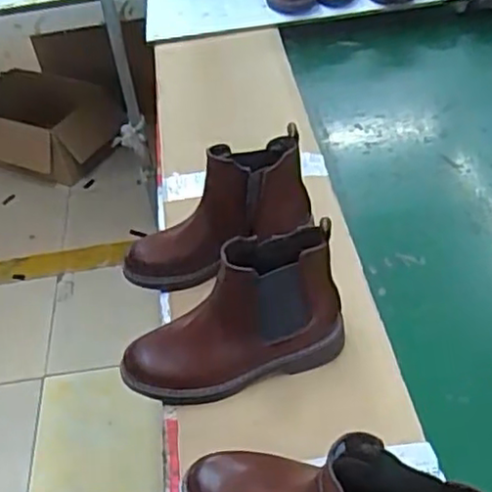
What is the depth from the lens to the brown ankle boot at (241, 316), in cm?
68.9
